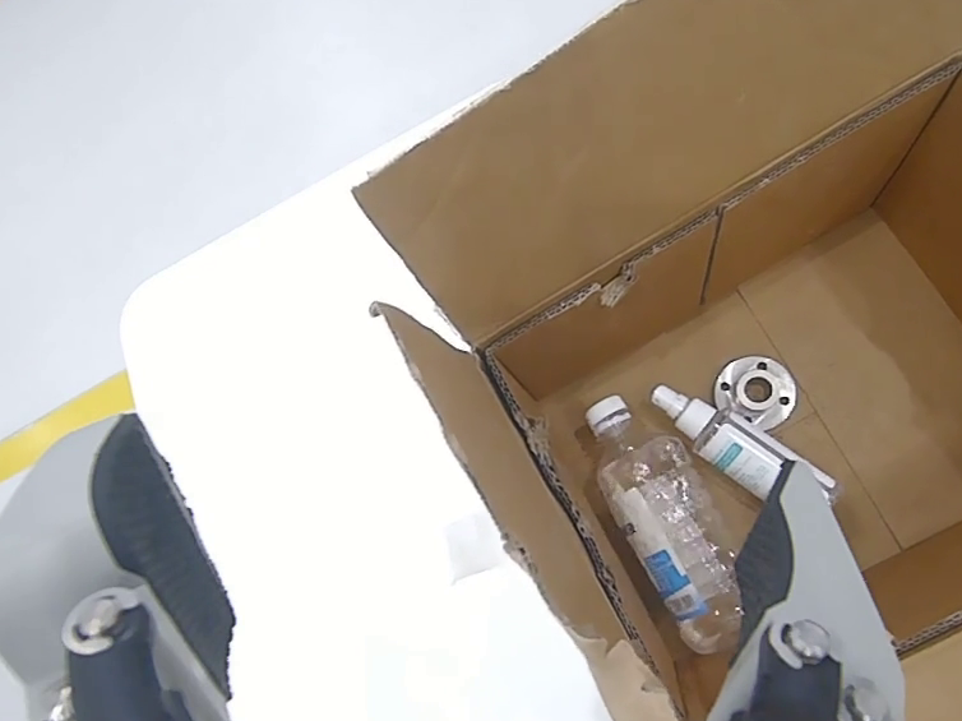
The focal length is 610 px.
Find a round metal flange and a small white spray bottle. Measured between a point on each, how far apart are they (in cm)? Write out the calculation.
Round metal flange: at (753, 387), depth ≈ 44.9 cm
Small white spray bottle: at (720, 438), depth ≈ 42.7 cm
Gap across the image ≈ 5.1 cm
Depth gap = 44.9 - 42.7 = 2.2 cm
Distance = √(gap across the image² + depth gap²) = √(5.1² + 2.2²) = 5.6 cm
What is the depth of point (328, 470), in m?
0.538
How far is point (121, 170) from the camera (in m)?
1.460
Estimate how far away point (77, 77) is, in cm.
155.5
